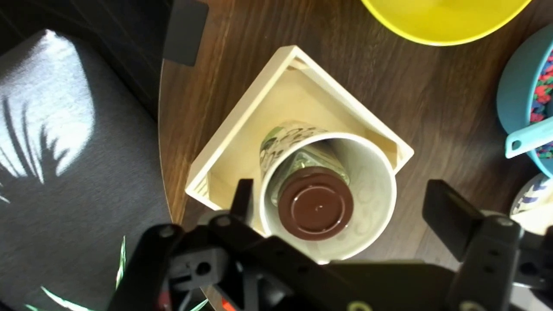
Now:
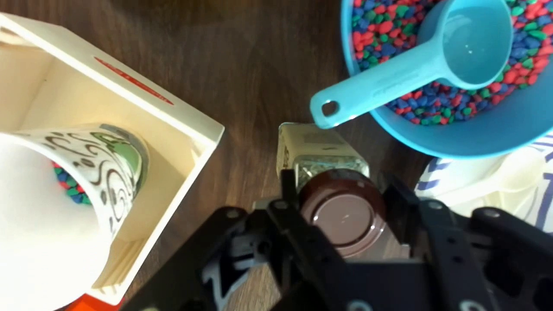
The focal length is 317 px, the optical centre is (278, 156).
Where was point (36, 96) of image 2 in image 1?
[264, 101]
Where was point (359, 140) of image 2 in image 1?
[477, 160]
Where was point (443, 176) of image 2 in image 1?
[540, 195]
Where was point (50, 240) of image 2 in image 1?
hidden
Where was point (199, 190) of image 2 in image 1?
hidden
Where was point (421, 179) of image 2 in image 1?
[526, 195]
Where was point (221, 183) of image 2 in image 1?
hidden
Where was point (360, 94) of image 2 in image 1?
[535, 137]
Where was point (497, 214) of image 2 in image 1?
on the gripper
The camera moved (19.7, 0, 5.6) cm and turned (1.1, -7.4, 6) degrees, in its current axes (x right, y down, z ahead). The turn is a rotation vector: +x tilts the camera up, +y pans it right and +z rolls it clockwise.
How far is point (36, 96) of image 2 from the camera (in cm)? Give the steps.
In image 1: (264, 101)
Lens distortion: small
Corrected for the turn = (264, 101) rotated by (-1.1, 7.4, -6) degrees = (300, 107)
Disparity in x = 300 - 36 = 264 px
Pixels from centre = 300 - 278 = 22 px
Depth = (focal length × move right - pixels from centre × move ahead) / disparity = (317 × 19.7 - 22 × 5.6) / 264 = (6244.9 - 123.2) / 264 = 6121.7 / 264 = 23.2 cm
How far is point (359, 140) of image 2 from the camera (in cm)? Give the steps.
In image 1: (477, 160)
Lens distortion: small
Corrected for the turn = (477, 160) rotated by (-1.1, 7.4, -6) degrees = (539, 142)
Disparity in x = 539 - 359 = 180 px
Pixels from centre = 539 - 278 = 261 px
Depth = (focal length × move right - pixels from centre × move ahead) / disparity = (317 × 19.7 - 261 × 5.6) / 180 = (6244.9 - 1461.6) / 180 = 4783.3 / 180 = 26.6 cm
